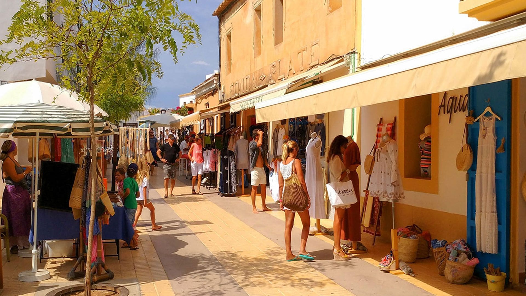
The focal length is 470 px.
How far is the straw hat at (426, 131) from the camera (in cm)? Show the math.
Endpoints: (430, 124), (421, 140)
Physical size ≈ 28.9 cm
Size in pixels = sqrt((430 - 421)^2 + (140 - 124)^2) = 18 px
Distance from the camera = focal length * physical size / size in pixels = 470 * 28.9 / 18 = 754.6 cm
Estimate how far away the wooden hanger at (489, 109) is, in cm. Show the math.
Endpoints: (475, 118), (502, 118)
Physical size ≈ 33.5 cm
Size in pixels = 502 - 475 = 27 px
Distance from the camera = focal length * physical size / size in pixels = 470 * 33.5 / 27 = 583.1 cm
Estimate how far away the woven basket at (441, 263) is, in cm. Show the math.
Endpoints: (437, 247), (444, 275)
Physical size ≈ 38.4 cm
Size in pixels = sqrt((444 - 437)^2 + (275 - 247)^2) = 29 px
Distance from the camera = focal length * physical size / size in pixels = 470 * 38.4 / 29 = 622.3 cm
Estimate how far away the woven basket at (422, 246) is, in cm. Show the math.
Endpoints: (422, 236), (421, 259)
Physical size ≈ 34.6 cm
Size in pixels = sqrt((422 - 421)^2 + (259 - 236)^2) = 23 px
Distance from the camera = focal length * physical size / size in pixels = 470 * 34.6 / 23 = 707.0 cm
